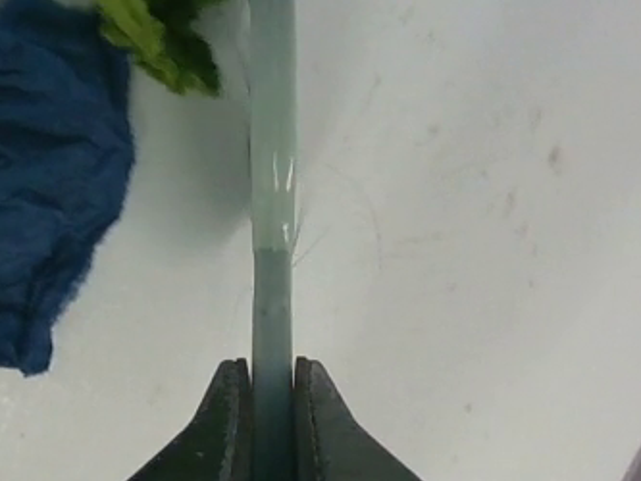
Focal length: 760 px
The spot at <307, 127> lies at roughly 297 mm from the camera.
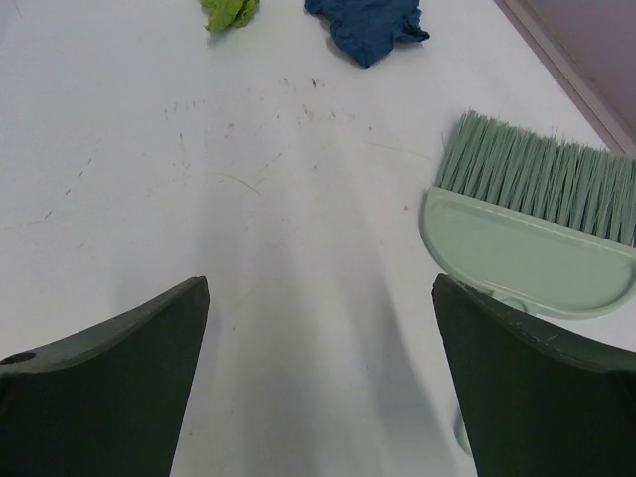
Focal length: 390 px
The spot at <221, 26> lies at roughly 316 mm from the camera.
